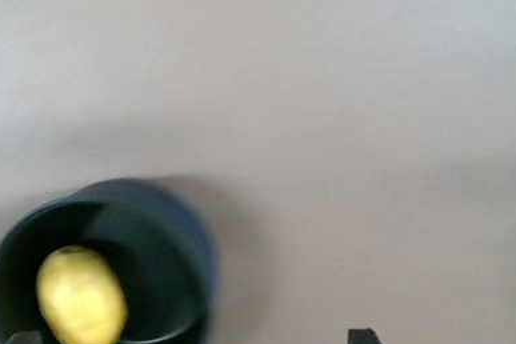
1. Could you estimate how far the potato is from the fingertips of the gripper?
Approximately 0.270 m
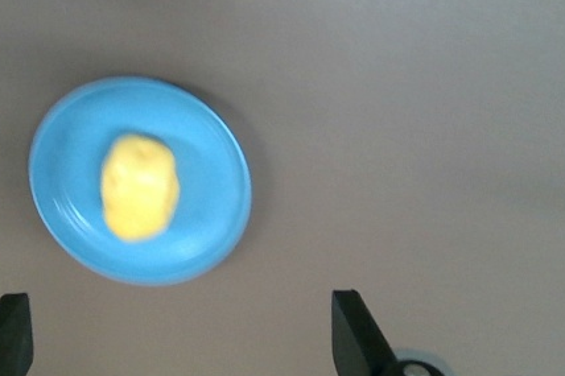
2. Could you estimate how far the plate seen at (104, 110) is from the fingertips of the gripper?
Approximately 0.309 m
